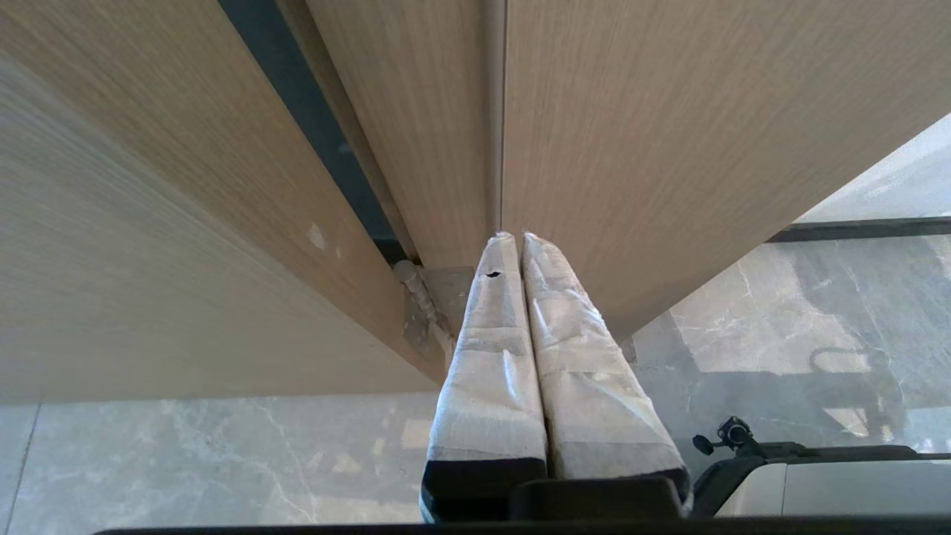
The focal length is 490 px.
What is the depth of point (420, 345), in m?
0.439
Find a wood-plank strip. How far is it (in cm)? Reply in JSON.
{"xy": [701, 112], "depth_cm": 19.0}
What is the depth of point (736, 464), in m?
0.432
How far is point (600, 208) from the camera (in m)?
0.265
